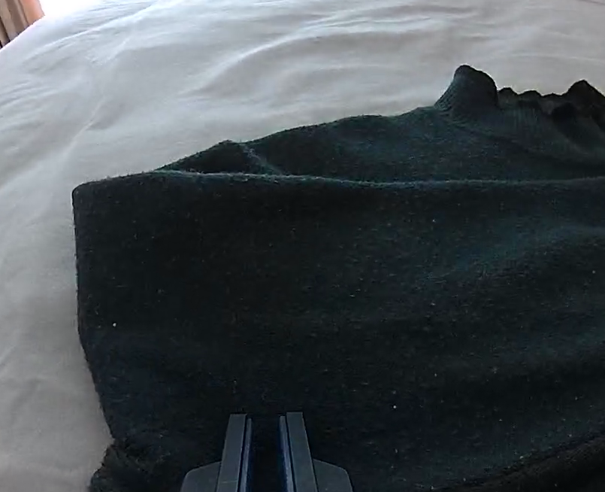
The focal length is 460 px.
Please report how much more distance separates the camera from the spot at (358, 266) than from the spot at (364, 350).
1 inch, approximately.
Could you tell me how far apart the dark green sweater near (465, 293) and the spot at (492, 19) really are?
~17 inches
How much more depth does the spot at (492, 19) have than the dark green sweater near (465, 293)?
Close to 12 inches.
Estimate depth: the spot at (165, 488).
Approximately 4 inches.
